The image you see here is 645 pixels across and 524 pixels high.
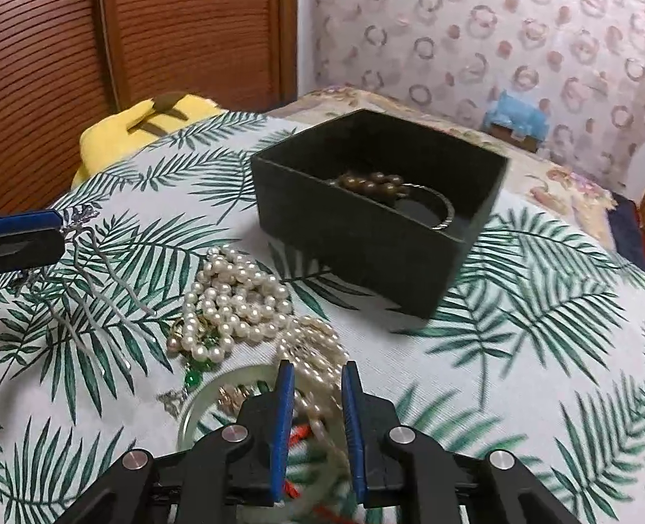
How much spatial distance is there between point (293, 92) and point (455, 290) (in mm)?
2288

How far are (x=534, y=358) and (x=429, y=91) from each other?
6.664ft

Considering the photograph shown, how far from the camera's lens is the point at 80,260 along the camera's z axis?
203mm

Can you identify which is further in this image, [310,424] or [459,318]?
[459,318]

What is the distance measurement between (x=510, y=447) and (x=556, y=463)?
30 mm

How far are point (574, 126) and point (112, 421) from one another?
7.166ft

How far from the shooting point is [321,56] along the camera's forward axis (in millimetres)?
1946

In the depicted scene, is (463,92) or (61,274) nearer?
(61,274)

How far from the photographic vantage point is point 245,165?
0.294 metres

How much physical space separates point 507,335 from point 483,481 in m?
0.122

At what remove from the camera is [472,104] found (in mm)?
1666

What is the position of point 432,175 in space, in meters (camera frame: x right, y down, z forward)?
(0.086, -0.069, 0.240)

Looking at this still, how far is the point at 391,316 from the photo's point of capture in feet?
0.557

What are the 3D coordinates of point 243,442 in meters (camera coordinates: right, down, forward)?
(-0.020, 0.044, 0.071)

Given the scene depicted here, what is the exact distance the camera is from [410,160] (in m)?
0.246

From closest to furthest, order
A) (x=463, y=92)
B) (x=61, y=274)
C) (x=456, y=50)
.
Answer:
(x=61, y=274), (x=456, y=50), (x=463, y=92)

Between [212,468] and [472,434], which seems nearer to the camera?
[212,468]

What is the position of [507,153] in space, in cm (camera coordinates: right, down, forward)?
(69.3, -42.2, 104.0)

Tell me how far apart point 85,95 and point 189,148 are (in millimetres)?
627

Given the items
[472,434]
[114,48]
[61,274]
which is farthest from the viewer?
[114,48]

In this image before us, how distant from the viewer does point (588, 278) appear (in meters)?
0.192

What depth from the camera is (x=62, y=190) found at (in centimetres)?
65.4

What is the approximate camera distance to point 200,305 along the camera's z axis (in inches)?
6.71
